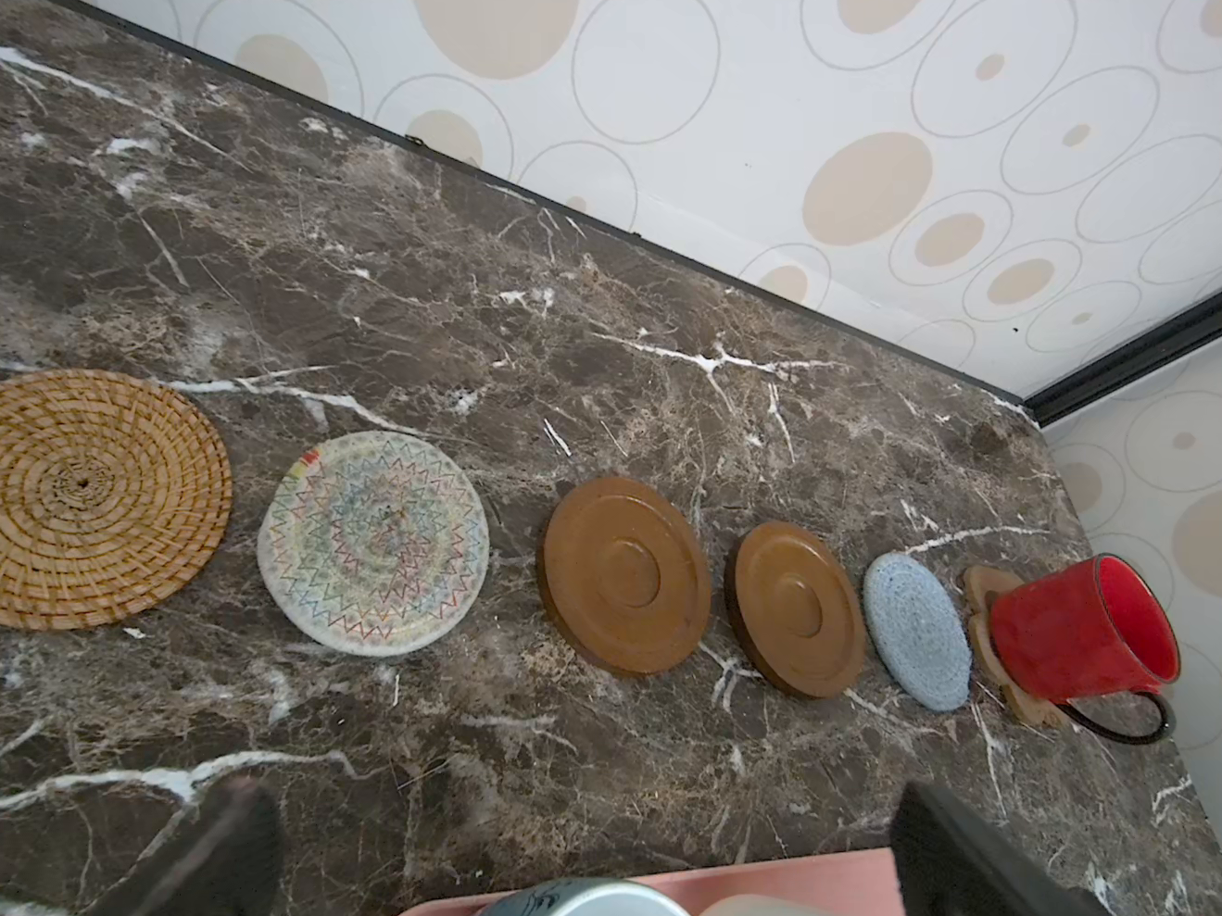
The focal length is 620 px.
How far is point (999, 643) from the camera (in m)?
0.490
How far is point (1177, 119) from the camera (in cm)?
49.0
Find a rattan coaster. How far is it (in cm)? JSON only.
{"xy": [62, 490], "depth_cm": 24.8}
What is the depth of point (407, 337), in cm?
36.3
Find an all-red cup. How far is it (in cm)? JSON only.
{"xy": [1081, 629], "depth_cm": 43.8}
